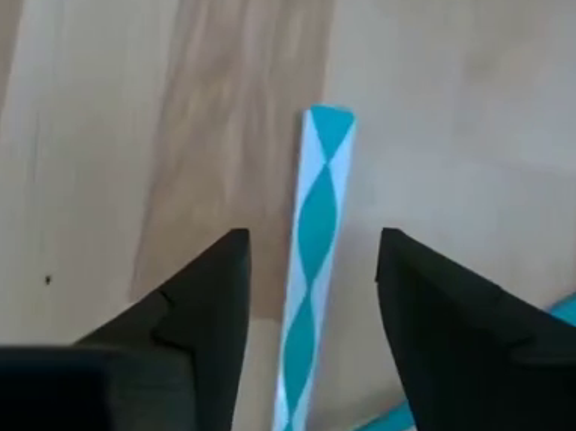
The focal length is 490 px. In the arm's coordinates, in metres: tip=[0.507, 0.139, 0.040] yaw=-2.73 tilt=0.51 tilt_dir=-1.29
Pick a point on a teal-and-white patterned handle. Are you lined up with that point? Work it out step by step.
Teal-and-white patterned handle: pixel (327, 121)
Going straight down, the gripper lands at: (299, 244)
Error right in the image ≈ 0.009 m
Error up in the image ≈ 0.035 m
Image right, in the arm's axes = (cos(yaw), sin(yaw)) = (cos(-2.73), sin(-2.73)) = (-0.916, -0.400)
Image up, in the arm's axes = (-sin(yaw), cos(yaw)) = (0.400, -0.916)
Move = error right × image right + error up × image up = 0.009 × (-0.916, -0.400) + 0.035 × (0.400, -0.916) = (0.006, -0.036) m
Target = tip + move = (0.507, 0.139) + (0.006, -0.036) = (0.513, 0.103) m
Length of the move = √(0.006² + (-0.036)²) = 0.036 m
Lined up (within 0.02 m)? 0.036 ≥ 0.02, so no
